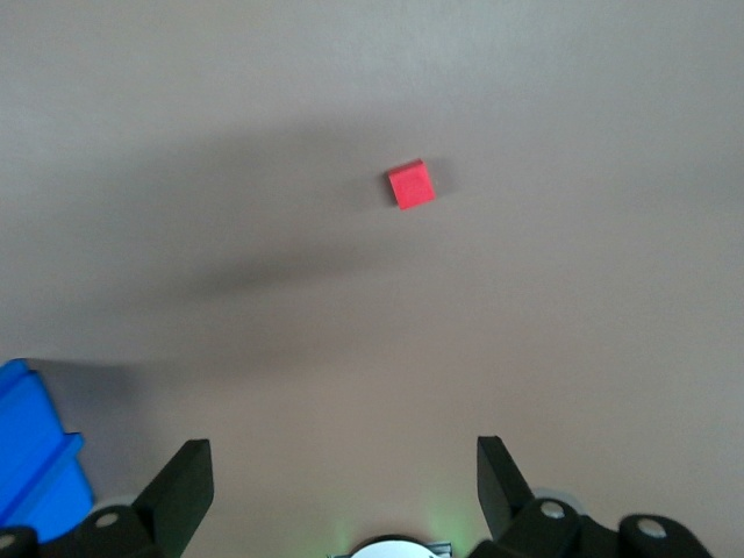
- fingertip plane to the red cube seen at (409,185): 28.1cm.
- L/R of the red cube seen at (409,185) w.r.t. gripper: Right.
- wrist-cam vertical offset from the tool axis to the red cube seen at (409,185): Up: 11.9cm.
